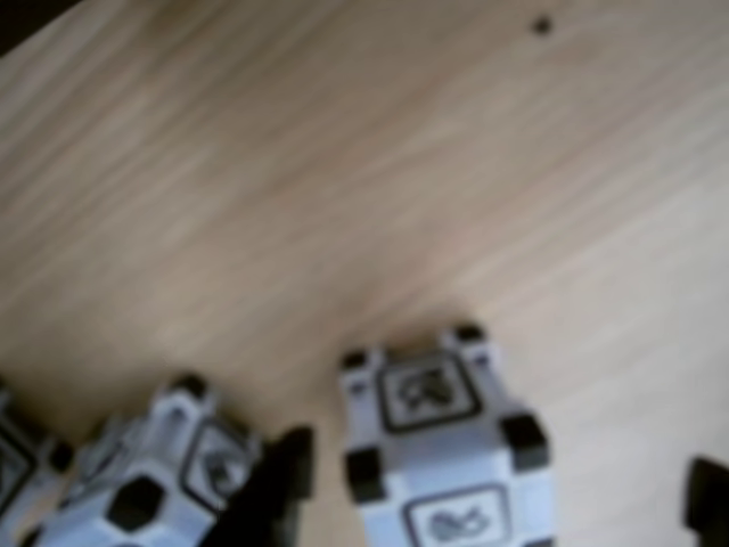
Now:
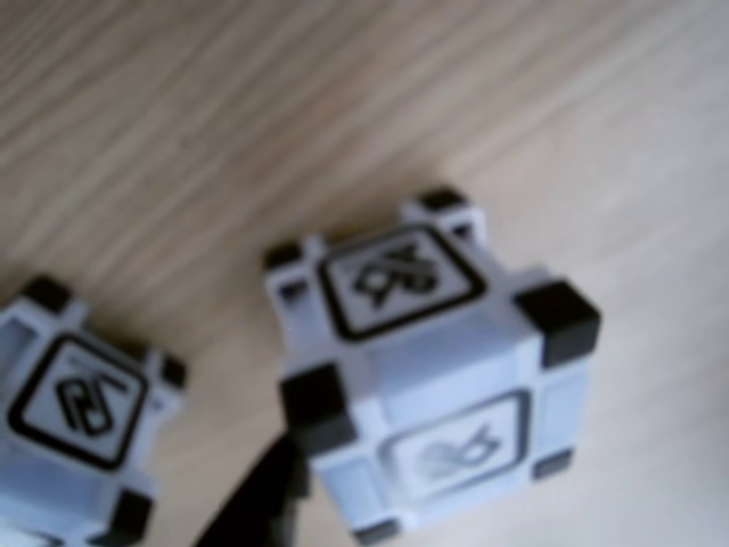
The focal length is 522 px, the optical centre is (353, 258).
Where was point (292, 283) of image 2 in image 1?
moved
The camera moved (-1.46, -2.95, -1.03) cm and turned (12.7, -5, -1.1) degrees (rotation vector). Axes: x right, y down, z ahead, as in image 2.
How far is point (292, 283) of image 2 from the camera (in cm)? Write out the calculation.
Match in image 1: it moved, so can't triangulate
Estimated depth ≈ 11.9 cm
